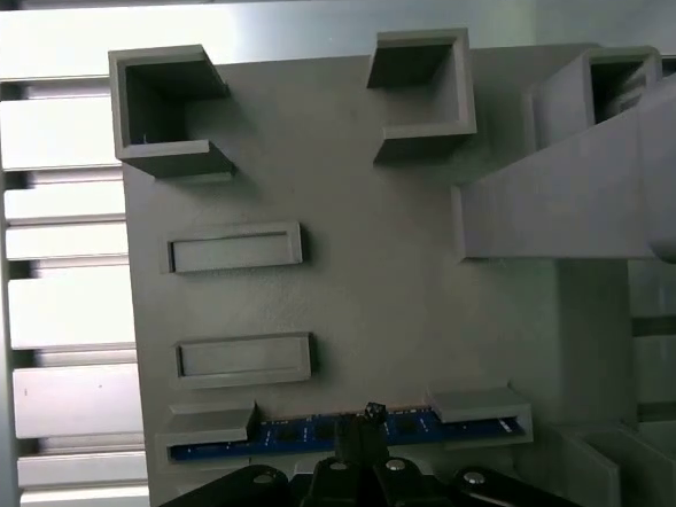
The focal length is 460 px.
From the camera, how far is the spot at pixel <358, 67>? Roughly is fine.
20 centimetres.
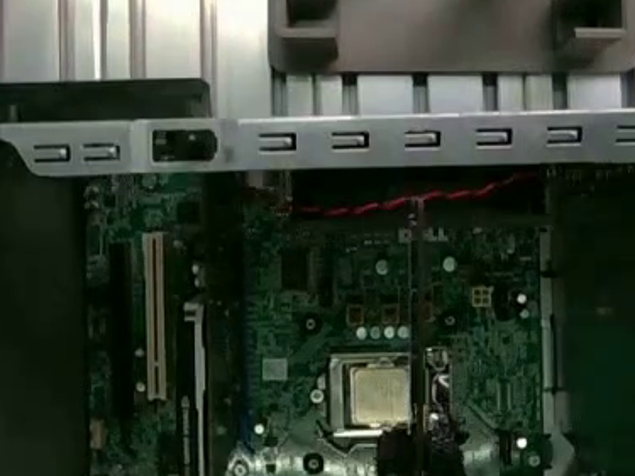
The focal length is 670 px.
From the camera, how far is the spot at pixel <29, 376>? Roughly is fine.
32 centimetres.
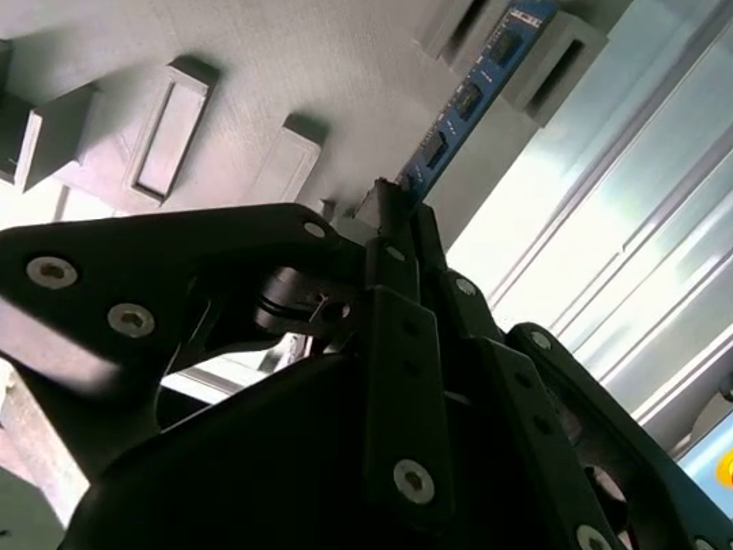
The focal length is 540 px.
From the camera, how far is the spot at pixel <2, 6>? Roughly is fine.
19 centimetres.
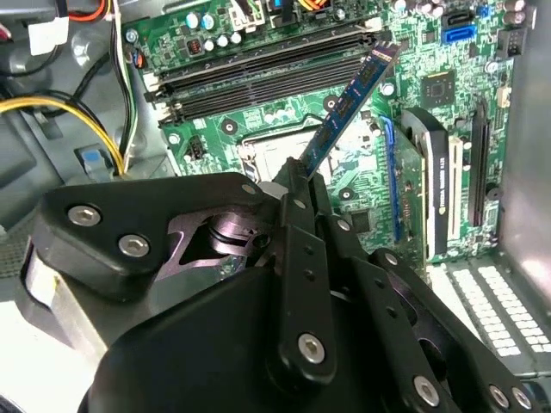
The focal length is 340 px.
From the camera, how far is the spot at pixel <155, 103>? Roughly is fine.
24 centimetres.
